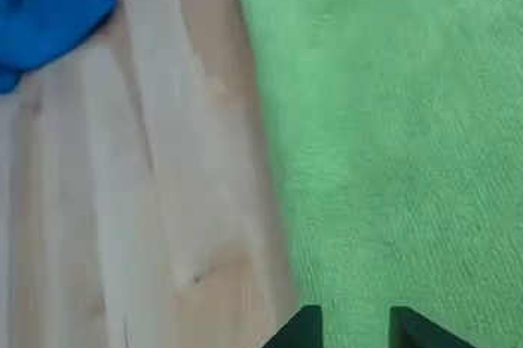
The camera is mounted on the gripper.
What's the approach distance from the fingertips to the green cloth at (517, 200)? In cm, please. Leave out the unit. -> 7.8
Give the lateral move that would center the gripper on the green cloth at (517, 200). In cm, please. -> right 6.2
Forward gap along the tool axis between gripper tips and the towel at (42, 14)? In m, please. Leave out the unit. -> 0.334
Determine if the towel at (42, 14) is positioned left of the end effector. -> Yes.
